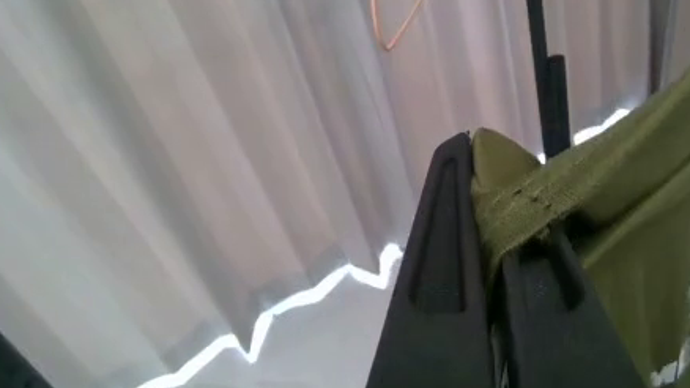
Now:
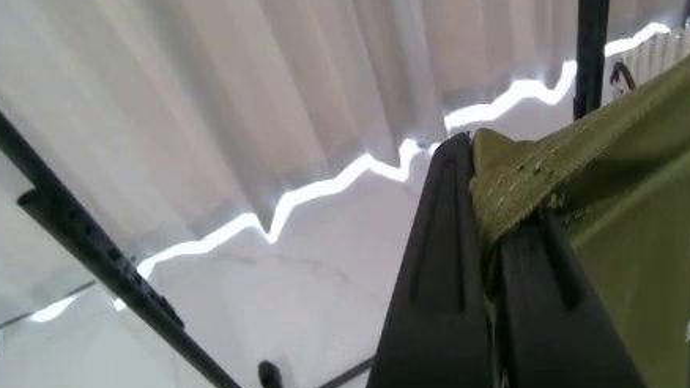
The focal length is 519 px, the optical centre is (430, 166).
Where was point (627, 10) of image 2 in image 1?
[592, 100]
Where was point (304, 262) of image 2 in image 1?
[286, 386]
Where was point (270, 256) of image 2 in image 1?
[250, 383]
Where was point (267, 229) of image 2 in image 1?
[246, 349]
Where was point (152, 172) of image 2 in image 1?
[120, 302]
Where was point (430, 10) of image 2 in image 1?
[400, 114]
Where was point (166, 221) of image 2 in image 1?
[137, 355]
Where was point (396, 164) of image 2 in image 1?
[375, 271]
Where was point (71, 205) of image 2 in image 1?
[10, 358]
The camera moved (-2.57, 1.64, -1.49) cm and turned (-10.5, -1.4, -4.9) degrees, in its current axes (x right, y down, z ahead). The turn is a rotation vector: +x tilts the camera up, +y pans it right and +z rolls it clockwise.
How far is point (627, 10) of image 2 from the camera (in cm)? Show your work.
Match in image 1: (592, 100)
Lens distortion: small
With the camera's turn undone = (592, 100) rotated by (10.5, 1.4, 4.9) degrees = (622, 15)
Disparity in x = 622 − 627 = -5 px, too small to triangulate
Depth by eye ≈ 172.7 cm
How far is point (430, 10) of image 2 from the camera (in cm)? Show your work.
Match in image 1: (400, 114)
Lens distortion: small
With the camera's turn undone = (400, 114) rotated by (10.5, 1.4, 4.9) degrees = (421, 13)
Disparity in x = 421 − 430 = -9 px, too small to triangulate
Depth by eye ≈ 136.3 cm
